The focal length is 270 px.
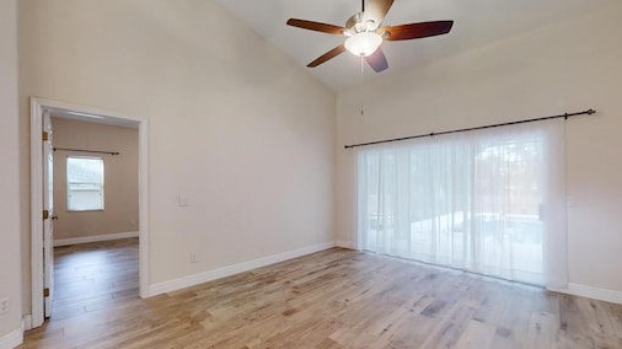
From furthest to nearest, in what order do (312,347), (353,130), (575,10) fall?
(353,130), (575,10), (312,347)

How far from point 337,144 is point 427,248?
2.60 metres

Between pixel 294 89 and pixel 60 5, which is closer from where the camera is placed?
pixel 60 5

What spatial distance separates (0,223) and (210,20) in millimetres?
3232

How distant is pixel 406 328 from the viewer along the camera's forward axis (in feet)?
8.06

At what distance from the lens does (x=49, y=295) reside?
8.12 ft

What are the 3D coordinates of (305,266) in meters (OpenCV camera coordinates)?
(-0.11, 1.46, 4.28)

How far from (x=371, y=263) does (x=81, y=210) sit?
21.6 ft

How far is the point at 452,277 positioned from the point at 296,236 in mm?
2456

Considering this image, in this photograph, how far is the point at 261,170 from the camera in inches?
171

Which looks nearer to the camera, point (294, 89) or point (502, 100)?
point (502, 100)

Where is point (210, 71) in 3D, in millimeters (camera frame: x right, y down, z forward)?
(-1385, -1385, 3725)

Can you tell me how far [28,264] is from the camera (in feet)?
7.43

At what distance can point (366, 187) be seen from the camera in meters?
5.28

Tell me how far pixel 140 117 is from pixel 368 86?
3882 mm

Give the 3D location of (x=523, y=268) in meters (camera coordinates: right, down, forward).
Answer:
(2.69, 1.22, 3.66)

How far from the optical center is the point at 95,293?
120 inches

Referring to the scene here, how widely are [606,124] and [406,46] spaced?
8.13ft

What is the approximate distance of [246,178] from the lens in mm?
4099

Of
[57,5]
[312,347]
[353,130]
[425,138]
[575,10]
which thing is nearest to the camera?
[312,347]

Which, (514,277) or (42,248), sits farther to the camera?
(514,277)

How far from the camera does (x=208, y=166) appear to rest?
11.9 feet

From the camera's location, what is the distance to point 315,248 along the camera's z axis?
5.20 m
